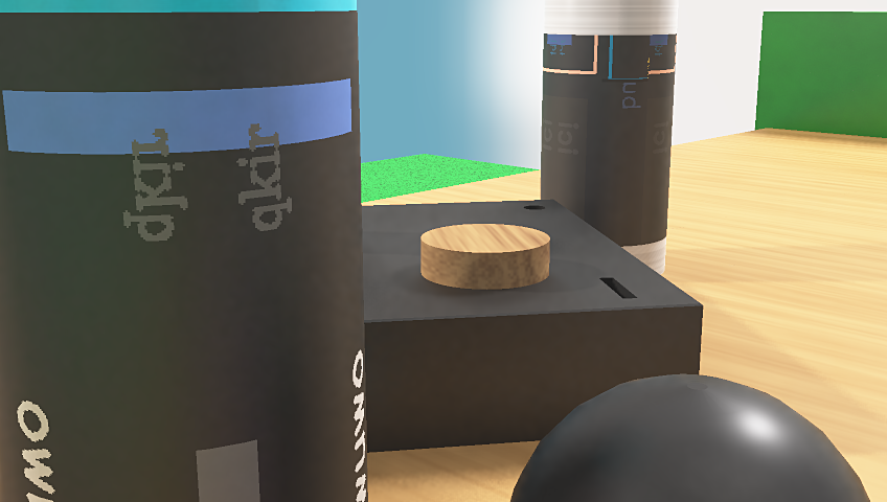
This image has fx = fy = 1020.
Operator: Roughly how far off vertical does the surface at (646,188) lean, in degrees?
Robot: 0
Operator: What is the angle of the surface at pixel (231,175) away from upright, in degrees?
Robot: 0
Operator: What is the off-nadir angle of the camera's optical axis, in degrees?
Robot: 76
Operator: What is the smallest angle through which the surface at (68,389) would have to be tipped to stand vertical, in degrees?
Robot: 0
